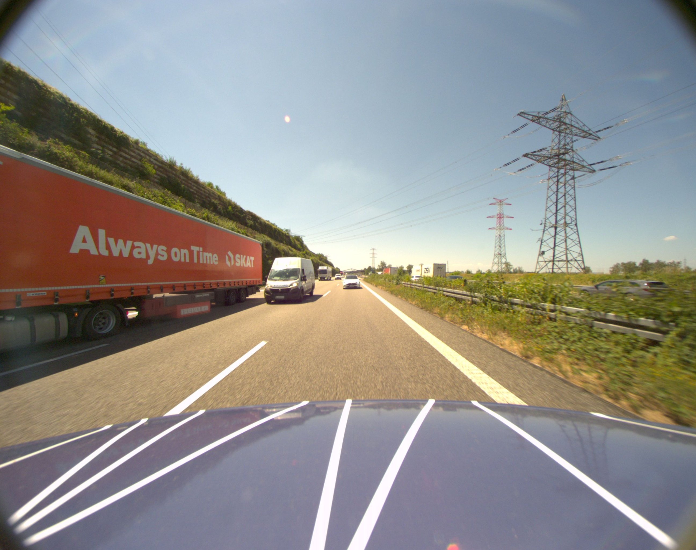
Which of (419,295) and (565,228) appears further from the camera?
(565,228)

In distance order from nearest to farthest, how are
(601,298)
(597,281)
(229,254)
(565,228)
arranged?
1. (601,298)
2. (229,254)
3. (597,281)
4. (565,228)

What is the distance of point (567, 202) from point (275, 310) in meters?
63.0

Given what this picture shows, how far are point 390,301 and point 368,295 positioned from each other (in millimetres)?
4139

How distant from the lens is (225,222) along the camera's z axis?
35.5m

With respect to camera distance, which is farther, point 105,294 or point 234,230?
point 234,230

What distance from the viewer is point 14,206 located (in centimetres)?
465

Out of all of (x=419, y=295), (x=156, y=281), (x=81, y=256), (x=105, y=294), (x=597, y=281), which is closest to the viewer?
(x=81, y=256)

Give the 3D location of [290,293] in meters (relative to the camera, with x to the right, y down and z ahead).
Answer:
(-3.21, 0.86, 13.20)

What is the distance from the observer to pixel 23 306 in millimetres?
4770

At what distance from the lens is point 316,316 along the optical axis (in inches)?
388

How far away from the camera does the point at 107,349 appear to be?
19.2ft

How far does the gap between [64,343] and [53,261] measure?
1.86 meters

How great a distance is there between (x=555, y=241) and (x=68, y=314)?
72.0 metres

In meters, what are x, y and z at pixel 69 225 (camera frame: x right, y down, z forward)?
(-6.35, -1.18, 5.55)

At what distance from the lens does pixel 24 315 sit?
4758 mm

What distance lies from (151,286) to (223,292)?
16.1 ft

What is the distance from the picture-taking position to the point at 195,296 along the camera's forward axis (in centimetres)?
1062

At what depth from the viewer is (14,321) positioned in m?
4.85

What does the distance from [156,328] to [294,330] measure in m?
4.90

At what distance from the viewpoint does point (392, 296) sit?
1683cm

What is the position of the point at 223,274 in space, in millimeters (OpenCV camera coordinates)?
(-6316, -185, 12211)

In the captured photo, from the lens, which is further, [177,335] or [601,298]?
[177,335]
